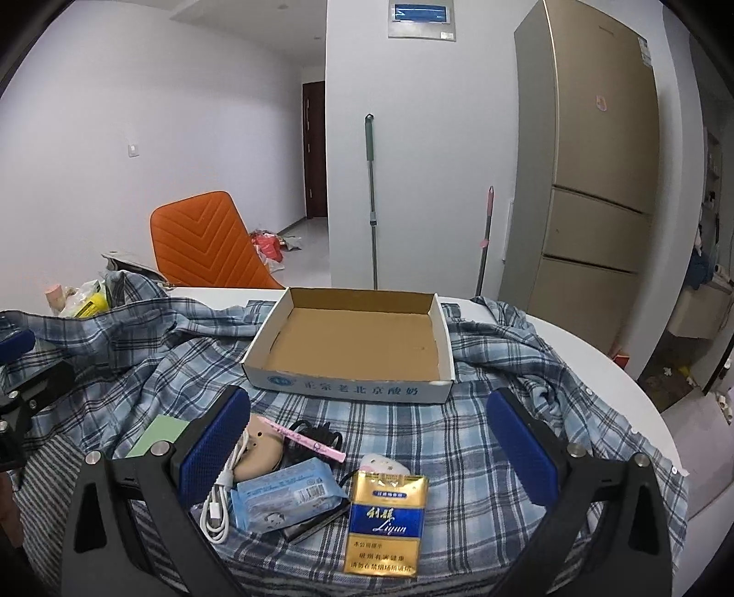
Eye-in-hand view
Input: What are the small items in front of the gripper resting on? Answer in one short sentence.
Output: They are resting on a plaid cloth spread over a table.
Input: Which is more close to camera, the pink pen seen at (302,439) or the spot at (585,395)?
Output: The pink pen seen at (302,439), it seems.
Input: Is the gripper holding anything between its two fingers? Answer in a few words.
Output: No, nothing is gripped.
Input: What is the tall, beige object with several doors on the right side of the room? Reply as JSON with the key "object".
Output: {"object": "refrigerator"}
